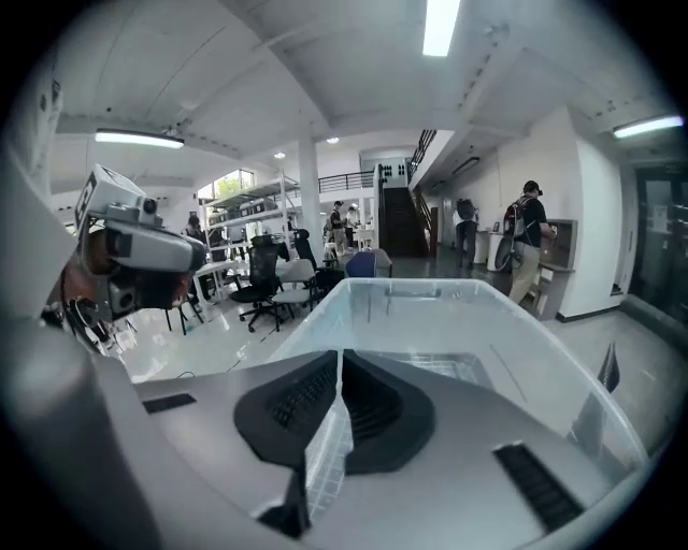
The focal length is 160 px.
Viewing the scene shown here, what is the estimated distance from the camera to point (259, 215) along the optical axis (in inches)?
88.63

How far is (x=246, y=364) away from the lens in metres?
1.293

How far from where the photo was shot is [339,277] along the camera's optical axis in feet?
7.736

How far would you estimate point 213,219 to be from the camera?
99.93 inches

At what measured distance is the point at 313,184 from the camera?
2365 millimetres

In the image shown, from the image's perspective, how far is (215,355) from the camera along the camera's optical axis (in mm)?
1359

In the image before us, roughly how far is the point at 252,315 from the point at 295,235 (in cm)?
133.5

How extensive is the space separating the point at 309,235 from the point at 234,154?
7.747ft

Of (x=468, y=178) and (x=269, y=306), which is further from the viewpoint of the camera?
(x=468, y=178)

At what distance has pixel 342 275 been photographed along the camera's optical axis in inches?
93.83

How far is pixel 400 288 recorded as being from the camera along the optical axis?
480 mm

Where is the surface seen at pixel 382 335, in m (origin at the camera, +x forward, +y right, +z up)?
(0.542, 0.130, -0.226)

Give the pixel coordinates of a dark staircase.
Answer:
(397,220)

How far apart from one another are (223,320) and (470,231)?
4498mm

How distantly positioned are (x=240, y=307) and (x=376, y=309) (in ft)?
8.758

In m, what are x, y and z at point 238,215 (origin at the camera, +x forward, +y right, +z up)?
(2.401, -1.849, 0.978)

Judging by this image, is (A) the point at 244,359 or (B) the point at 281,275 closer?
(A) the point at 244,359

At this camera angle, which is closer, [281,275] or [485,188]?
[281,275]
